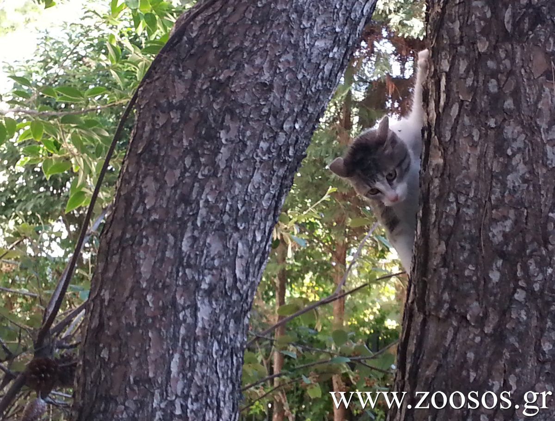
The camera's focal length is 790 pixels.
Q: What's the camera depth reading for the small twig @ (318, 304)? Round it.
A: 4 feet
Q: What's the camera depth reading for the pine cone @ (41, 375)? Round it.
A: 4 feet
